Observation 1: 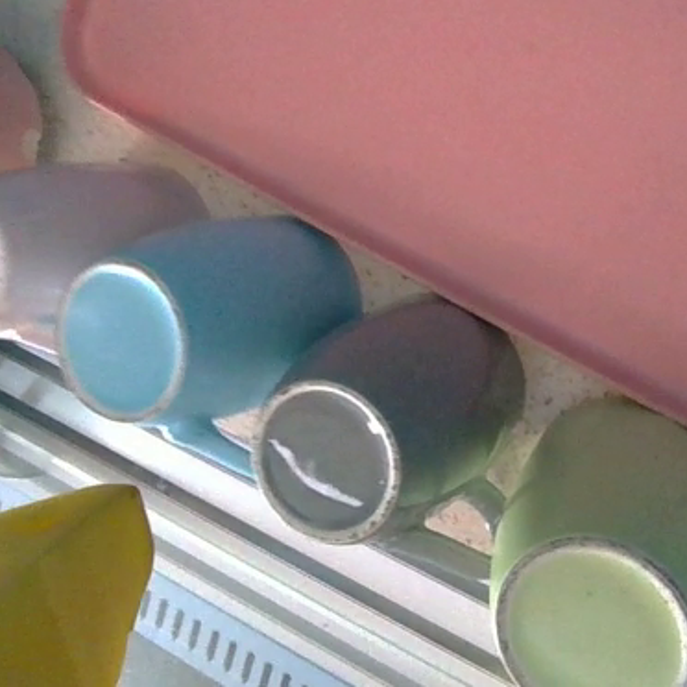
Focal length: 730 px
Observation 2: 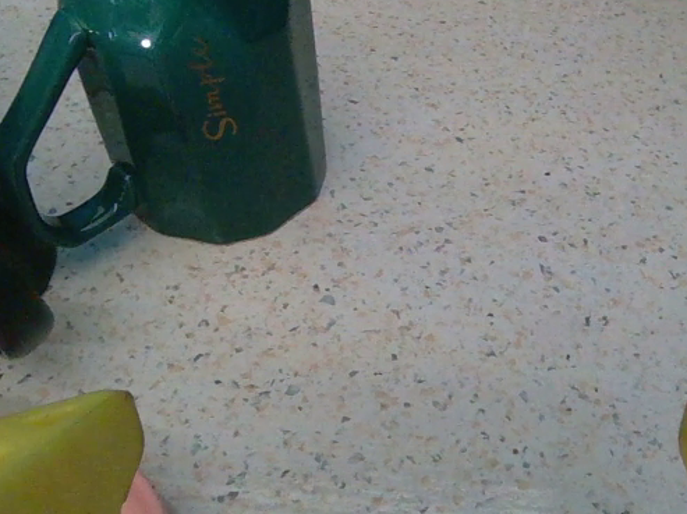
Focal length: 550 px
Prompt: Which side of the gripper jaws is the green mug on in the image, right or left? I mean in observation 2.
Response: Left.

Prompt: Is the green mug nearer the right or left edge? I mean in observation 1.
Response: Right.

